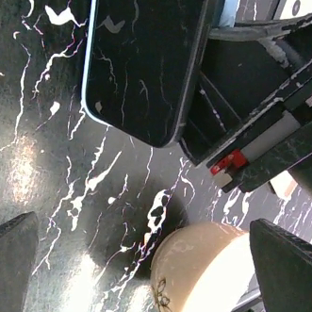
Q: How much left-right adjustment before the fingers are lined up with the phone at (x=149, y=42) (mm)?
A: right: 1 mm
Q: For alignment with the pale bowl at (x=201, y=277), is a rightward move of the end effector required?
A: No
B: Yes
A: B: Yes
Q: Does the TCP fall short of the phone at (x=149, y=42) after 30 mm along its heading?
A: Yes
B: No
A: A: Yes
Q: how far in front of the tool tip is the pale bowl at (x=201, y=277), along the approach
A: 45 mm
B: 26 mm
A: A: 45 mm
